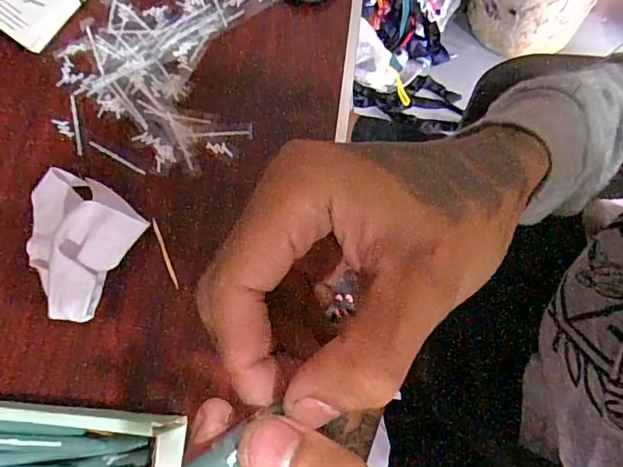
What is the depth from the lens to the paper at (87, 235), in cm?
35.7
